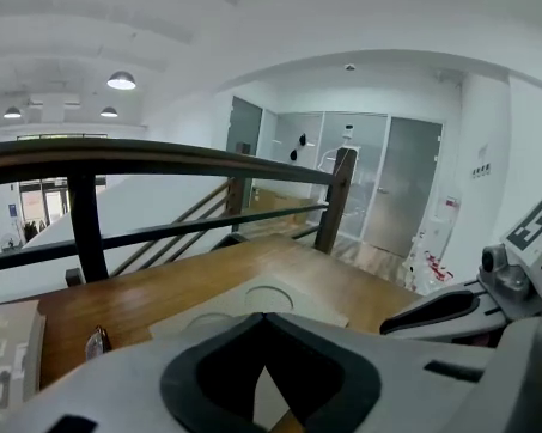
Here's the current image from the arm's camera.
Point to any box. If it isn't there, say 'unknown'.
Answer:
x=247, y=305
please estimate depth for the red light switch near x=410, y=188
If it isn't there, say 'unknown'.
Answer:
unknown
